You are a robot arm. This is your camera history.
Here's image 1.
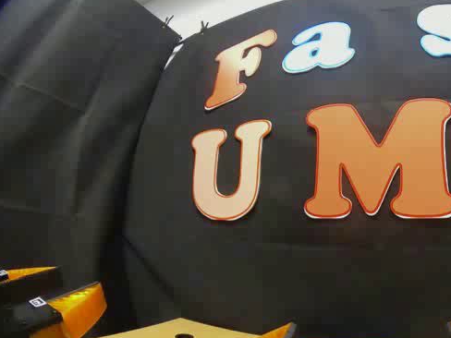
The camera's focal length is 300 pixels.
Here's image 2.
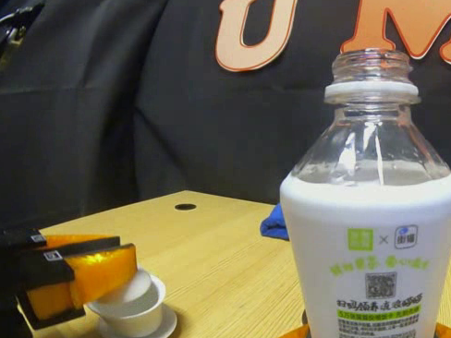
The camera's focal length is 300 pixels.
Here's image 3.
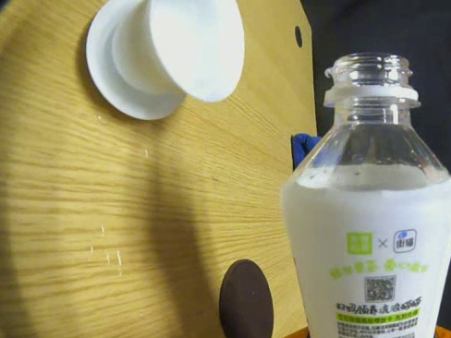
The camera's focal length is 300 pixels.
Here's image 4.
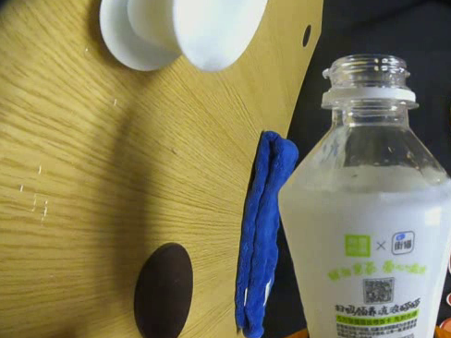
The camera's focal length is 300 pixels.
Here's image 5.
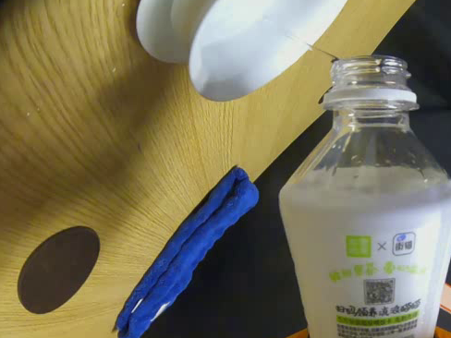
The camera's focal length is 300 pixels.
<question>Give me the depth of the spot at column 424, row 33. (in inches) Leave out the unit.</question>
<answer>24.3</answer>
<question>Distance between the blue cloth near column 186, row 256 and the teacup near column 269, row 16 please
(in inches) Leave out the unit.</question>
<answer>14.6</answer>
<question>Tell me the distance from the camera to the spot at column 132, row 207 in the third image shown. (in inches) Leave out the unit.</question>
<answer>6.8</answer>
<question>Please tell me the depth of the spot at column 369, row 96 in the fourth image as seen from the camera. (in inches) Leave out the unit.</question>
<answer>3.1</answer>
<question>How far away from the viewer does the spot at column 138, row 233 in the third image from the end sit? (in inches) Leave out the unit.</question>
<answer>6.8</answer>
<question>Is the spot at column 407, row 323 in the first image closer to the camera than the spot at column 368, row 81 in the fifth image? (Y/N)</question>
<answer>N.</answer>
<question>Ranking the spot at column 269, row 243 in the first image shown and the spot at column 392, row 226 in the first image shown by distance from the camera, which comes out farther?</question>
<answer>spot at column 269, row 243 in the first image shown</answer>
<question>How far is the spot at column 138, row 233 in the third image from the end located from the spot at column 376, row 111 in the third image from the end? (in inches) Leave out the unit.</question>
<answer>5.8</answer>
